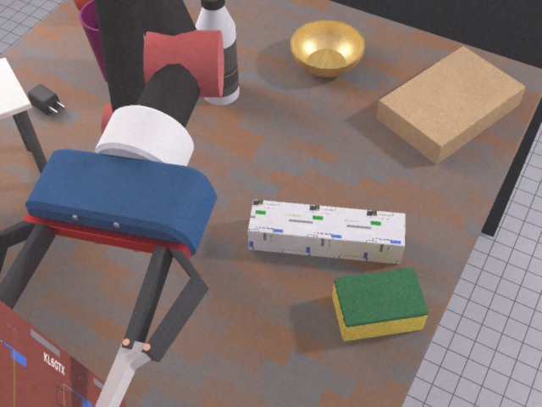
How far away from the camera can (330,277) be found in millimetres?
807

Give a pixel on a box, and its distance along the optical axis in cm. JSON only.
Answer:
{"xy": [450, 103], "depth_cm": 92.6}

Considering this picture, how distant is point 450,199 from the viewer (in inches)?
34.39

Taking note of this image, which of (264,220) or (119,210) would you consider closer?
(119,210)

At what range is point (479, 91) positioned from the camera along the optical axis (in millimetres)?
939

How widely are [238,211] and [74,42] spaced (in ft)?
1.338

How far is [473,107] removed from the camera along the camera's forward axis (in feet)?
3.023

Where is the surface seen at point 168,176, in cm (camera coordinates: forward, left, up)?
(49.6, 7.2, 1.9)

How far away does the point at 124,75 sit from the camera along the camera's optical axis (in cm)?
69.2

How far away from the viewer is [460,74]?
960 mm

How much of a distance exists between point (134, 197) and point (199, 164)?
42.2 cm

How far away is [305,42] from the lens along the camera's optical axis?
3.390 feet

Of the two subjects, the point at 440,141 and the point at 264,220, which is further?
the point at 440,141

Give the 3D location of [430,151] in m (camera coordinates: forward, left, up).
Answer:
(0.902, -0.204, 0.066)

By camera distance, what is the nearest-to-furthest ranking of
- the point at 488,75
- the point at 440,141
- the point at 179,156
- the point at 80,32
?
the point at 179,156, the point at 440,141, the point at 488,75, the point at 80,32

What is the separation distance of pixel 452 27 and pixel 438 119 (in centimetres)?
56.1

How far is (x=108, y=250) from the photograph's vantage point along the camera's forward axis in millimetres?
832

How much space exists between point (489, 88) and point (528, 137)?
2.006ft
